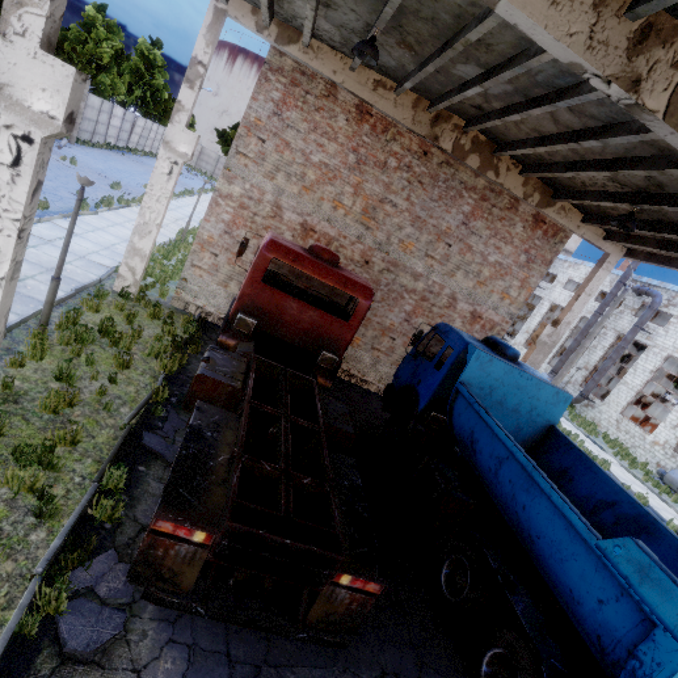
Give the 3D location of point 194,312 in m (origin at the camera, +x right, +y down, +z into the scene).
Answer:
(-4.62, -0.82, 13.28)

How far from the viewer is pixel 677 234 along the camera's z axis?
32.5 ft

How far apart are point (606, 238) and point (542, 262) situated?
6.01 feet

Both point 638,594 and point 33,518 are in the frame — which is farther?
point 33,518

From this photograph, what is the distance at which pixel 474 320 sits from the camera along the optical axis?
14601mm

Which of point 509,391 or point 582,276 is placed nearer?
point 509,391

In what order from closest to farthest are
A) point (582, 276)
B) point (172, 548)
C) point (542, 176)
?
point (172, 548) → point (542, 176) → point (582, 276)

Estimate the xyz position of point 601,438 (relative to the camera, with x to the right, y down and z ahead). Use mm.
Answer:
(17794, 6838, 28976)

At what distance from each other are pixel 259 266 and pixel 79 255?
7.58 metres

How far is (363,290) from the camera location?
9776 millimetres

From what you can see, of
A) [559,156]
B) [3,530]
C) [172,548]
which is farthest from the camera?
[559,156]

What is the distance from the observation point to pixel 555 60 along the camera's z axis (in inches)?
277

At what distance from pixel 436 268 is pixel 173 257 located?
1104cm

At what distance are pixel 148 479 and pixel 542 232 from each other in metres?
13.3

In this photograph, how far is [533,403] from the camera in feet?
31.6

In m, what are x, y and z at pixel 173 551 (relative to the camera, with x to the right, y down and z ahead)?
(-1.76, 2.26, 4.31)

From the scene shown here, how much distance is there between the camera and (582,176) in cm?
1074

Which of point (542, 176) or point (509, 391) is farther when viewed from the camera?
point (542, 176)

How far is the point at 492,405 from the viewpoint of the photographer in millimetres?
9447

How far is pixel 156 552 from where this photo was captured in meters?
4.27

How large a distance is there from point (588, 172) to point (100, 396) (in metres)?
11.1

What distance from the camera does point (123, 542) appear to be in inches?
207

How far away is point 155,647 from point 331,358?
6.53m
